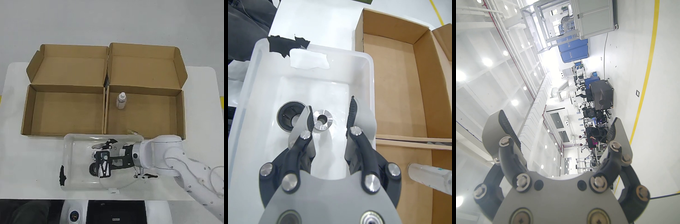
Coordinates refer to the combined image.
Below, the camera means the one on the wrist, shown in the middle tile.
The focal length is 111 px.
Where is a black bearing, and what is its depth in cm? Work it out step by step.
Location: (287, 115)
Edges: (281, 127), (295, 101)
Size in pixels = sqrt((295 - 281)^2 + (127 - 101)^2) = 30 px
Real size ≈ 4.8 cm
Distance = focal length * real size / size in pixels = 111 * 4.8 / 30 = 17.8 cm
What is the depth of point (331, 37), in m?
0.319
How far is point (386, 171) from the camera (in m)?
0.068
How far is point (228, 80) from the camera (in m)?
0.478
